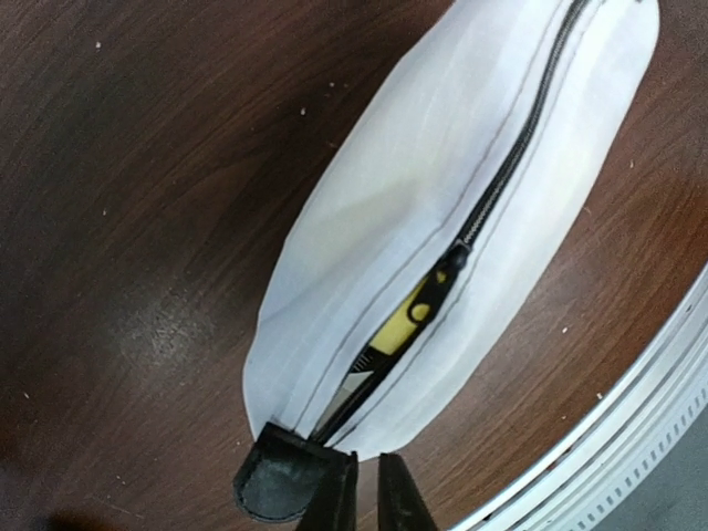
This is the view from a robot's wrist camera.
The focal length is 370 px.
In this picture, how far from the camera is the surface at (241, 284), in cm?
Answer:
~19.5 cm
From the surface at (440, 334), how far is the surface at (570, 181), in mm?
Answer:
~57 mm
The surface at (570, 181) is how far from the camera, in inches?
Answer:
~3.6 in
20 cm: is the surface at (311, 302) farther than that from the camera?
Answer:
no
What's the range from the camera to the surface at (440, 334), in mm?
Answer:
~97 mm
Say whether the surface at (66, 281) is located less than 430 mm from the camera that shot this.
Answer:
yes
